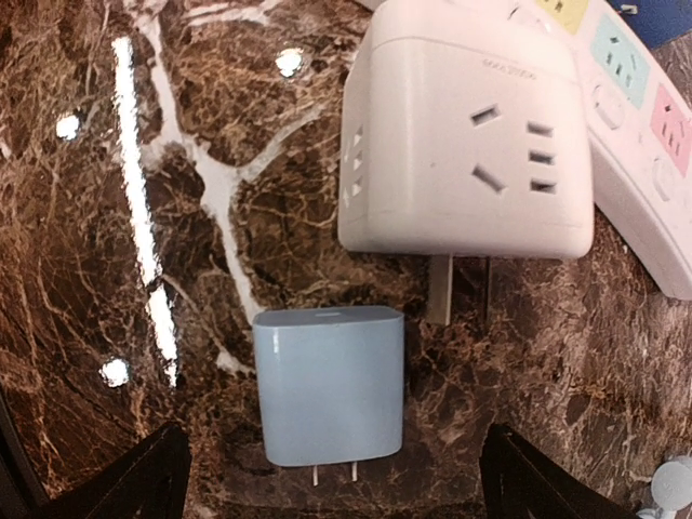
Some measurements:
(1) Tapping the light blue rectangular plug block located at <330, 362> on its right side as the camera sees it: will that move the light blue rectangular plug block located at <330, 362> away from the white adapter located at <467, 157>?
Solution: Yes
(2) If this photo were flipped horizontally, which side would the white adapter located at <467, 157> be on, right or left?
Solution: Left
